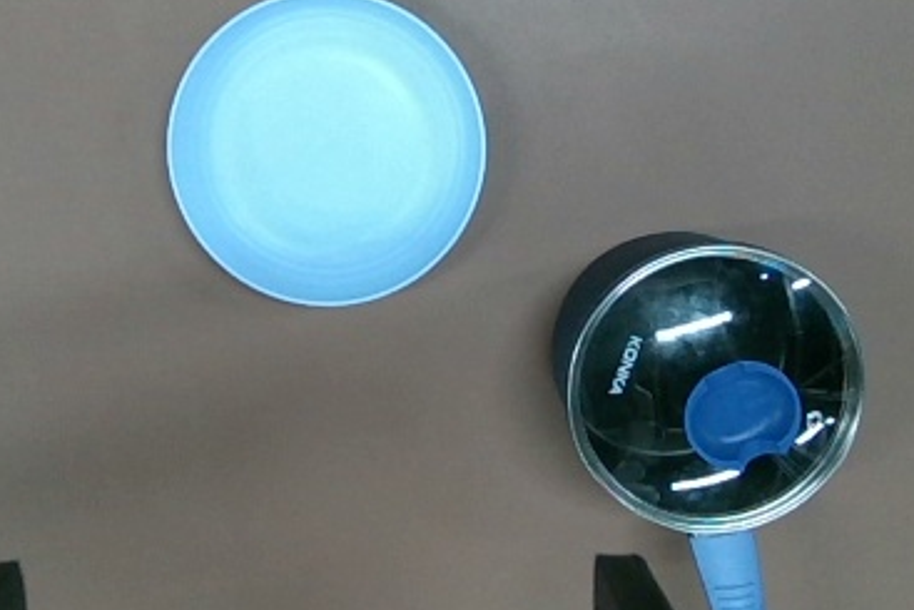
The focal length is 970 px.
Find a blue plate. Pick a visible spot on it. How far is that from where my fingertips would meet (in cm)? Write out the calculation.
Where the fingertips would meet: at (311, 576), depth ≈ 16.4 cm
Blue plate: at (327, 123), depth ≈ 62.8 cm
Ahead = object depth - fingertip depth = 62.8 - 16.4 = 46.4 cm
Right of the fingertips ≈ -2.0 cm
Down from the fingertips ≈ -12.6 cm
Total distance = sqrt(ahead^2 + right^2 + down^2) = sqrt(46.4^2 + (-2.0)^2 + (-12.6)^2) = 48.1 cm
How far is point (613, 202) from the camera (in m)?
0.63
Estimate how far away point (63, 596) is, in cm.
66.1
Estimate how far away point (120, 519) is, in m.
0.66
